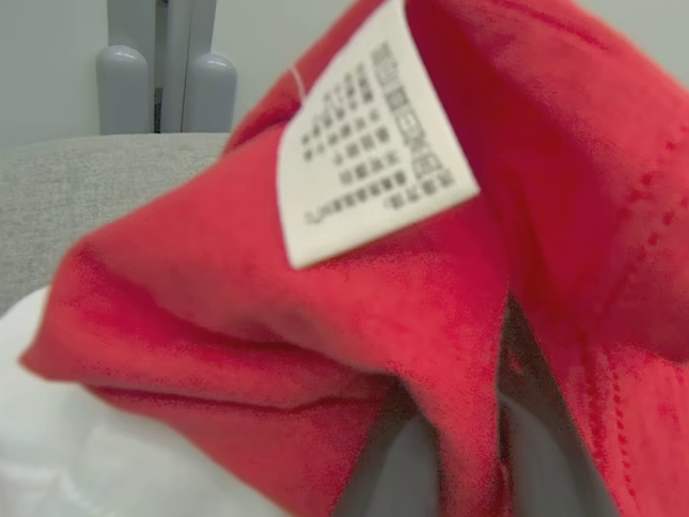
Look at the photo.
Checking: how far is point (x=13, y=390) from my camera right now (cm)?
roughly 11.6 cm

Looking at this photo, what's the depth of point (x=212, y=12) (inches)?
roughly 18.7 in

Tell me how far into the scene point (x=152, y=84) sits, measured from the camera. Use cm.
roughly 50.8 cm

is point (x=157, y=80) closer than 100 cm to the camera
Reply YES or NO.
YES

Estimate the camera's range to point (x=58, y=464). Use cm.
roughly 10.9 cm

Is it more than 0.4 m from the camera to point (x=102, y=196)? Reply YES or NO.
NO

